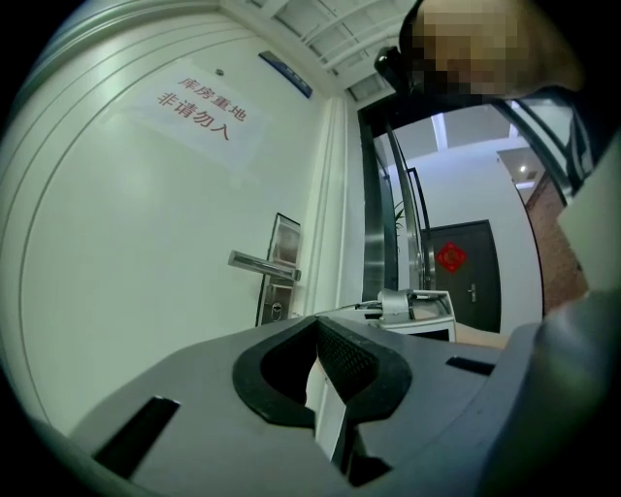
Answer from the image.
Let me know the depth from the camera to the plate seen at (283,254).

31.3 cm

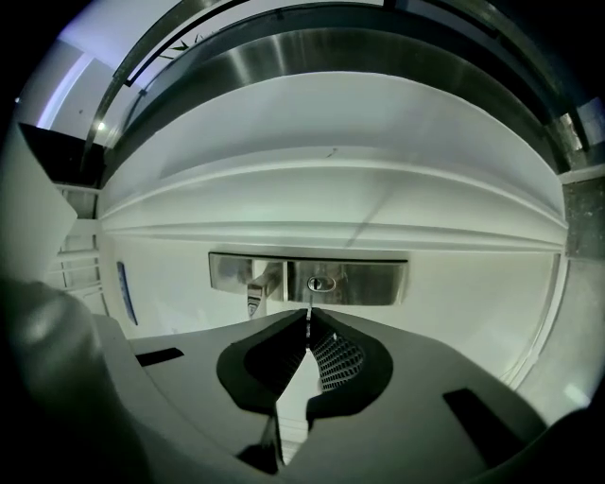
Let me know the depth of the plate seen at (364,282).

18.5 cm

